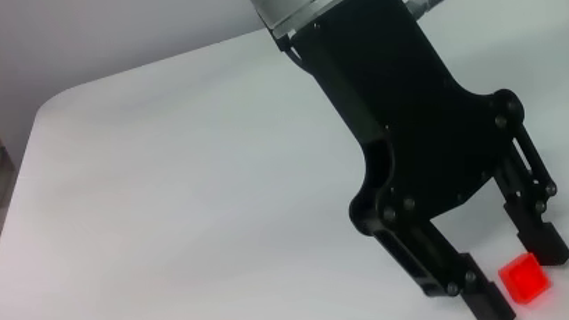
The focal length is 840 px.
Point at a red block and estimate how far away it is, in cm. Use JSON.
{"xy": [522, 278], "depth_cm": 36.8}
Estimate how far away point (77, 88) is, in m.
0.665
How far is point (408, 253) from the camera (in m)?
0.328
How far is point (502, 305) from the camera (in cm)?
35.4
